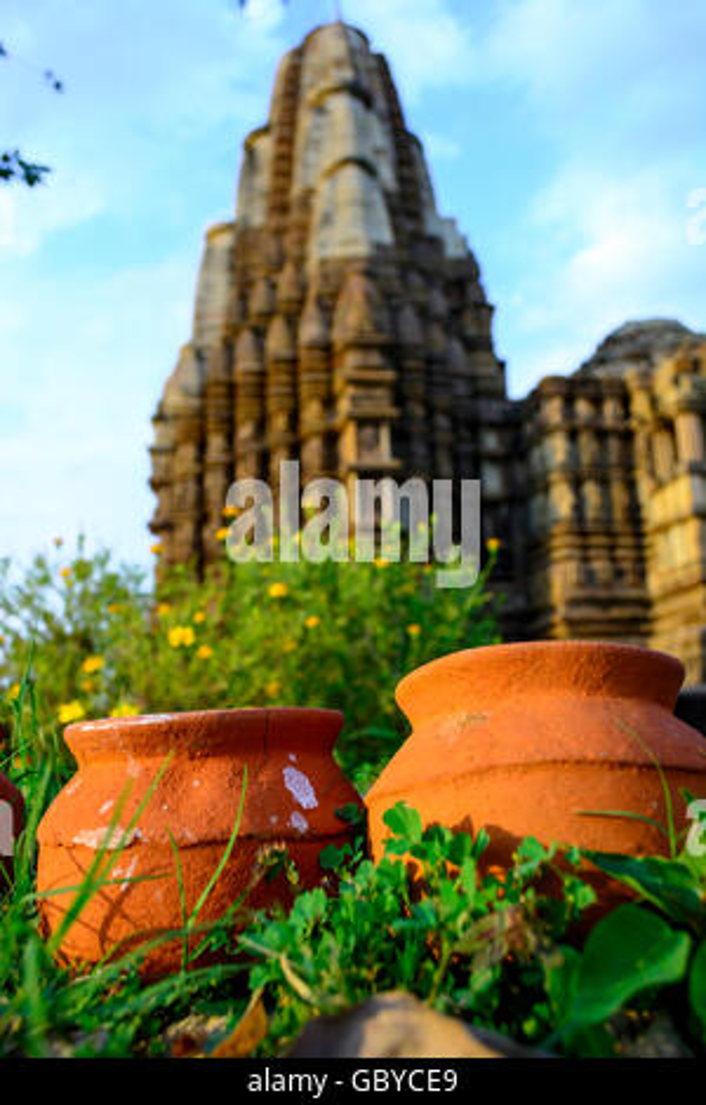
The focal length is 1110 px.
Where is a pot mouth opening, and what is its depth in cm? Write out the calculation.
Location: (551, 671)
Endpoints: (398, 685), (683, 671)
Apparent span = √((683 - 398)² + (685 - 671)²) = 285 px
Real span ≈ 13.6 cm
Distance = focal length · real span / apparent span = 1110 · 13.6 / 285 = 53.0 cm
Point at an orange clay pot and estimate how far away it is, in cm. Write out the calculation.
Location: (189, 816)
Endpoints: (41, 901), (342, 722)
Apparent span = √((342 - 41)² + (901 - 722)²) = 350 px
Real span ≈ 17.6 cm
Distance = focal length · real span / apparent span = 1110 · 17.6 / 350 = 55.8 cm
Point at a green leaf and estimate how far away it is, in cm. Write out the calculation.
Location: (624, 962)
Endpoints: (565, 1026), (667, 925)
Apparent span = √((667 - 565)² + (1026 - 925)²) = 144 px
Real span ≈ 5.2 cm
Distance = focal length · real span / apparent span = 1110 · 5.2 / 144 = 40.1 cm
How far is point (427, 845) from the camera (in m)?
0.489
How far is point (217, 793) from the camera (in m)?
0.551
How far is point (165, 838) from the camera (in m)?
0.537
